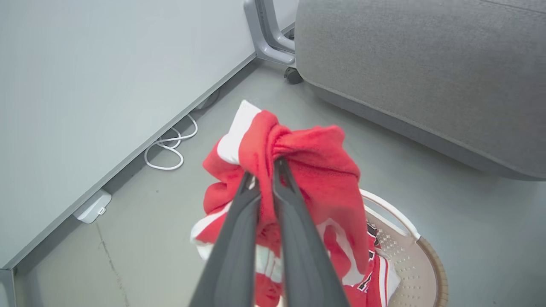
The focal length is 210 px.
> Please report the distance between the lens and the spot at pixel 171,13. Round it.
19 inches
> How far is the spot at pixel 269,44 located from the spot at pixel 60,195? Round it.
30 inches
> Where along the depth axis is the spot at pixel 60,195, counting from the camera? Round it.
19 inches
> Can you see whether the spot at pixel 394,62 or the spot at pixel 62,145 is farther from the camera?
The spot at pixel 62,145
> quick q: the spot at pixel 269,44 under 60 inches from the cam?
Yes
